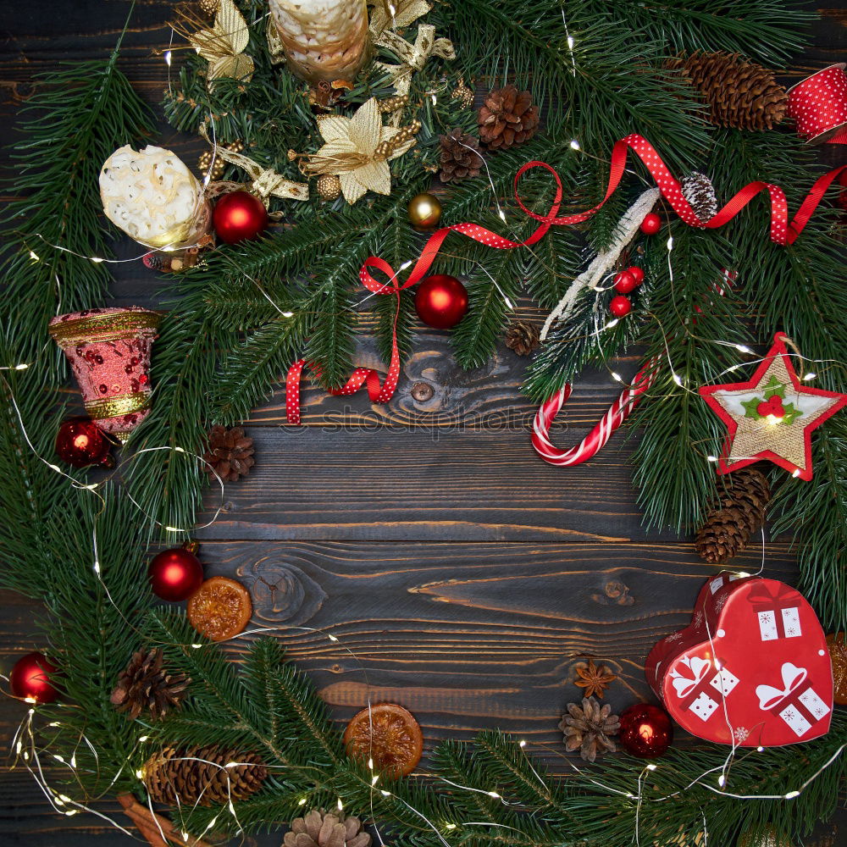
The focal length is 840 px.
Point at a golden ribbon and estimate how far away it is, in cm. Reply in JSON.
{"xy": [262, 176], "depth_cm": 66.9}
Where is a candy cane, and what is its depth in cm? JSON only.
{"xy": [597, 431], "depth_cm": 67.2}
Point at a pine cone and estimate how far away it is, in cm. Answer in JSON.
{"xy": [202, 776], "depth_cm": 64.9}
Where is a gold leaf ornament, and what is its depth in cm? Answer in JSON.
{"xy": [360, 151], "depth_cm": 64.8}
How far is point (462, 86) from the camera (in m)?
0.669
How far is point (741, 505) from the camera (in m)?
0.657
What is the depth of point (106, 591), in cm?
66.9
